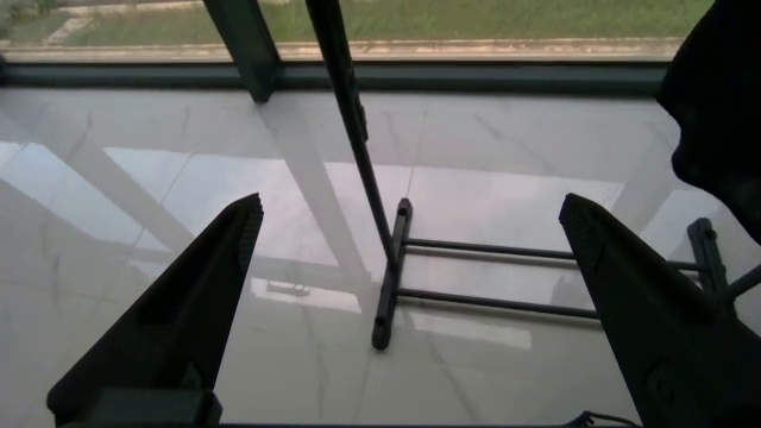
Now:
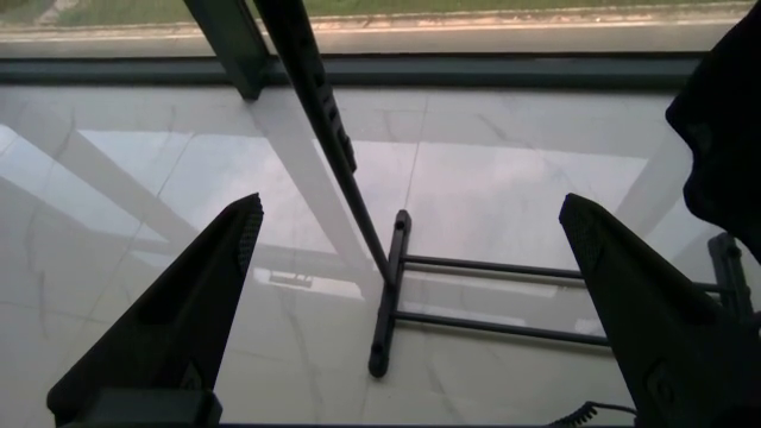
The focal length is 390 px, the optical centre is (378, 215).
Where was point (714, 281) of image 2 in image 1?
[692, 260]
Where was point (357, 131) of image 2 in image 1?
hidden
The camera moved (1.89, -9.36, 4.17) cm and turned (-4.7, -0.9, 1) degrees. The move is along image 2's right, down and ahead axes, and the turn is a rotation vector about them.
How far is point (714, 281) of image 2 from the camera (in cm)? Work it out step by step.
Match in image 1: (692, 260)
Lens distortion: small
Corrected for the turn = (692, 260) rotated by (4.7, 0.9, -1) degrees = (701, 223)
Parallax in y = 223 - 281 = -58 px
Pixels from centre = 223 - 215 = 8 px
Depth = (focal length · move down - pixels from centre · move ahead) / parallax = (390 · (-9.36) - 8 · 4.17) / (-58) = (-3650.4 - 33.36) / (-58) = -3683.76 / (-58) = 63.5 cm
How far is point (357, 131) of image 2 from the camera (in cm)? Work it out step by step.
Match in image 1: hidden, so can't triangulate
Depth by eye ≈ 90.9 cm
